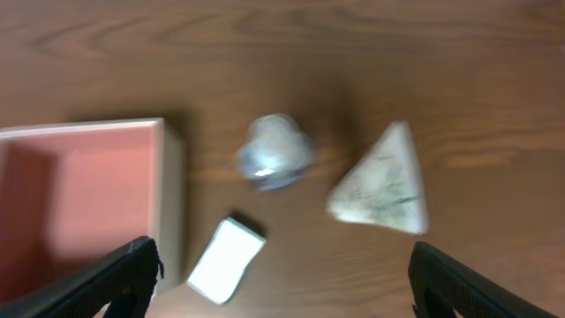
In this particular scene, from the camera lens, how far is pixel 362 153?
16.23 inches

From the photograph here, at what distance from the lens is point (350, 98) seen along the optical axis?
435 mm

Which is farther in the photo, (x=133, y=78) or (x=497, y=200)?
(x=133, y=78)

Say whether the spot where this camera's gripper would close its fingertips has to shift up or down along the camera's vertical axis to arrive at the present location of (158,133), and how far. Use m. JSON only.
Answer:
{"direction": "up", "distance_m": 0.062}

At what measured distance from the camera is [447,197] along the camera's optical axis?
396mm

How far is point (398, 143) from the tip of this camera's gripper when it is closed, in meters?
0.140

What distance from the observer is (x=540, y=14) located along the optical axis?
47.8cm

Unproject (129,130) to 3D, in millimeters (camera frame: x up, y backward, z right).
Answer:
(33, -338, -179)

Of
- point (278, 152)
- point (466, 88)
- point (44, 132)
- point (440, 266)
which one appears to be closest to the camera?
point (440, 266)

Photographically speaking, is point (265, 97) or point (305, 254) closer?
point (305, 254)

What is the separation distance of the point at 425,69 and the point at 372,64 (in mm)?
84

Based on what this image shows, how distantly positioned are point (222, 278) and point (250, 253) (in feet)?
0.144

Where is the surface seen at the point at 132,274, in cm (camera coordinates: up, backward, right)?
(-3.3, -8.1, -4.2)

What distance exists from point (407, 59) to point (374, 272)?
32.7 centimetres

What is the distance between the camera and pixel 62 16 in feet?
1.551

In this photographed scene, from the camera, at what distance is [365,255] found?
0.376 m

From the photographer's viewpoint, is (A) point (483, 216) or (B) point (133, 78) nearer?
(A) point (483, 216)

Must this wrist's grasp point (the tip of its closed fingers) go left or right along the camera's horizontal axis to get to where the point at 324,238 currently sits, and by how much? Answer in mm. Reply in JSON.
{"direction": "right", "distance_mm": 59}

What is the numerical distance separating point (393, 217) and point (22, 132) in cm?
40.1

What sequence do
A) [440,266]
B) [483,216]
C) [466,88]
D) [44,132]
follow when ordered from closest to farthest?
[440,266], [44,132], [483,216], [466,88]

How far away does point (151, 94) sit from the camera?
43.7 cm

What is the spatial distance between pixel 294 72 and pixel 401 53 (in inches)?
6.92

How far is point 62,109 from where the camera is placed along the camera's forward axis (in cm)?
43.0

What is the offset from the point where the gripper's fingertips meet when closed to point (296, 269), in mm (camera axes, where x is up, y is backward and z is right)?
(-110, -276, 21)

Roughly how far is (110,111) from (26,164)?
0.409 feet

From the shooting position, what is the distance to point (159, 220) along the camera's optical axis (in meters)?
0.302

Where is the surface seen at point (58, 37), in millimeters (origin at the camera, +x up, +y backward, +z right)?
(196, -462, -361)
